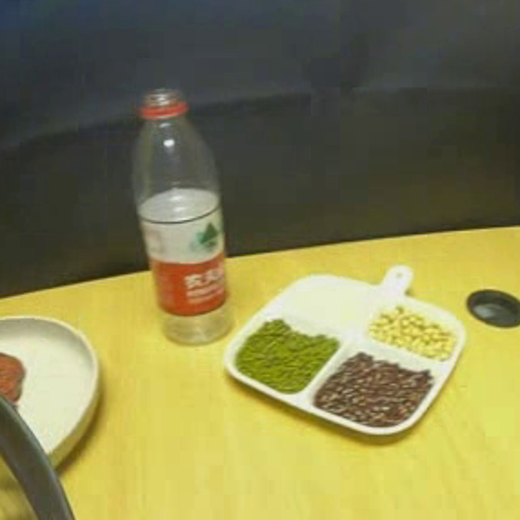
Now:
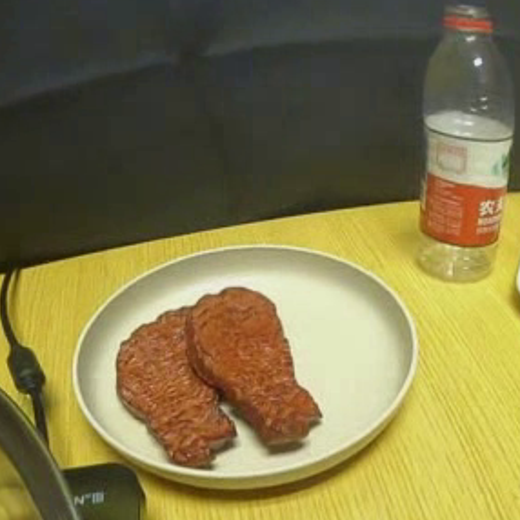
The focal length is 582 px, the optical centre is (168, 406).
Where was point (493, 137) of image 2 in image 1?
[186, 217]
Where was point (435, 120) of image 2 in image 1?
[143, 205]
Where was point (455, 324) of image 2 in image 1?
[162, 385]
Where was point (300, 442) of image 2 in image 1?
out of view
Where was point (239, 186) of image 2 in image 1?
[40, 256]
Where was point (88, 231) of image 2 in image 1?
out of view
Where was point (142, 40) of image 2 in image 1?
out of view
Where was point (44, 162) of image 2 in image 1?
out of view
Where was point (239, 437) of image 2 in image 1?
out of view
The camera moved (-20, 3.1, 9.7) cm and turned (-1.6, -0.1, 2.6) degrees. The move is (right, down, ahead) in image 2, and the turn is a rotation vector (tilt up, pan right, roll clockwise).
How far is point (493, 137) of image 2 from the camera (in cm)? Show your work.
Same point in image 1: (186, 217)
Lens distortion: too large to triangulate
Depth ≈ 29.6 cm
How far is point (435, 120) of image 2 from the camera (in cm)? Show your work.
Same point in image 1: (143, 205)
Lens distortion: too large to triangulate
Depth ≈ 31.0 cm
